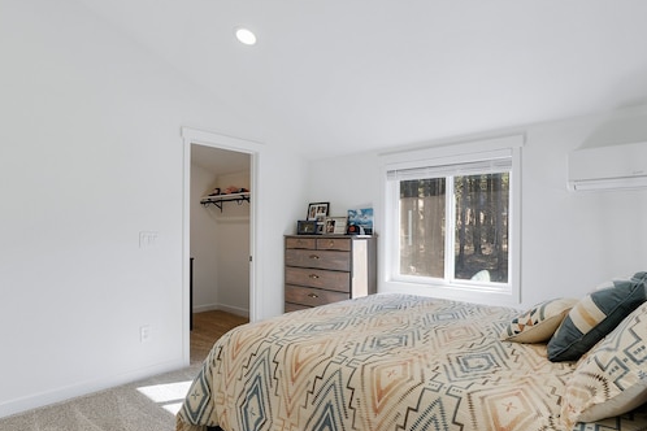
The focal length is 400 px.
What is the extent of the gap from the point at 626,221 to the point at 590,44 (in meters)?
1.17

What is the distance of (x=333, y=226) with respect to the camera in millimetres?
4136

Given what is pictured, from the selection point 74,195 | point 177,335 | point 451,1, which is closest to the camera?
point 451,1

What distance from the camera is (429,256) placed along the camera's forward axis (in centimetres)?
378

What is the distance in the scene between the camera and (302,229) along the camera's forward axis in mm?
4311

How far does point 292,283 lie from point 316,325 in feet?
7.63

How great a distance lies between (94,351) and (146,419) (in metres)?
0.79

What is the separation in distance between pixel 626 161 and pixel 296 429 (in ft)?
8.31

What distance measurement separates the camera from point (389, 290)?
3.95 metres

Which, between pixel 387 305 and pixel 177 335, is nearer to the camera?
pixel 387 305

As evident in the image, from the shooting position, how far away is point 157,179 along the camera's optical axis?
3.32 metres

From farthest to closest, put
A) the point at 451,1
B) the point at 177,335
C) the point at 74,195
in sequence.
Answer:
the point at 177,335, the point at 74,195, the point at 451,1

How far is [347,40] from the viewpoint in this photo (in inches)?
107

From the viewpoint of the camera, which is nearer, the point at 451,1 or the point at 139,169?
the point at 451,1

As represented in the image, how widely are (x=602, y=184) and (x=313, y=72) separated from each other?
7.04 ft

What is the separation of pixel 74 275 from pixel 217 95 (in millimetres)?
1908

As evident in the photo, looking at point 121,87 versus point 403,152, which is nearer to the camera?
point 121,87

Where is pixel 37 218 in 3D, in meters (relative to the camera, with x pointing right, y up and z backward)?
(-1.92, -0.03, -2.70)

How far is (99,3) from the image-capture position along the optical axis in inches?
117

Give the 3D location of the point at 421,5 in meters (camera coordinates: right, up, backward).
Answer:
(0.55, 1.18, -2.33)

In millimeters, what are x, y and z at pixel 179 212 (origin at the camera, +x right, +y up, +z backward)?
(-1231, 22, -3461)

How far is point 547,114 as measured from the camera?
2928 mm

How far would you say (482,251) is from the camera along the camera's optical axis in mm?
3437
